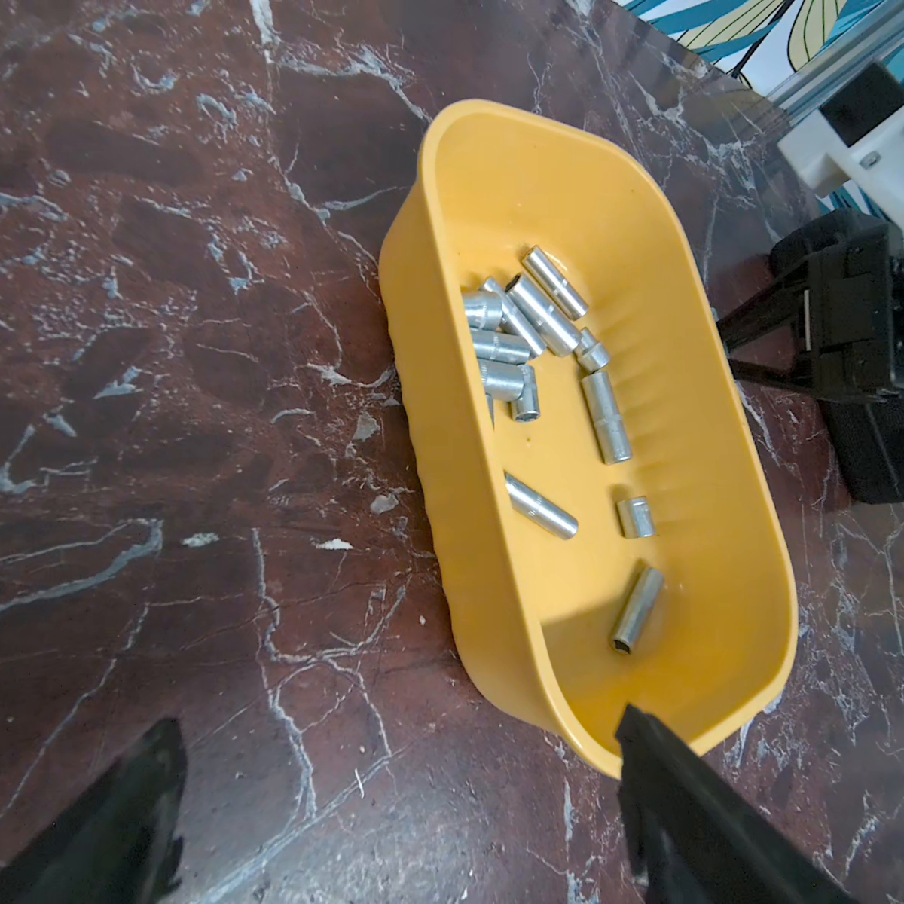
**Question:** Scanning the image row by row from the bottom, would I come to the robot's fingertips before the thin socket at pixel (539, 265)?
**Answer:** yes

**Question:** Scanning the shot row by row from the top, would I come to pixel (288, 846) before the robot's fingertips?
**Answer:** no

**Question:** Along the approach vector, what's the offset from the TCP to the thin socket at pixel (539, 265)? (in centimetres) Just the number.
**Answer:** 23.7

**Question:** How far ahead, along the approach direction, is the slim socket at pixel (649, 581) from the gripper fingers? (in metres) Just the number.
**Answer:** 0.146

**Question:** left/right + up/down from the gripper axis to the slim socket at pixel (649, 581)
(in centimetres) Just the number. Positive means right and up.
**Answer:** 12.9, -9.0

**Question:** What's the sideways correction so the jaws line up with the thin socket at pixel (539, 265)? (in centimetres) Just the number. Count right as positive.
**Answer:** 7.6

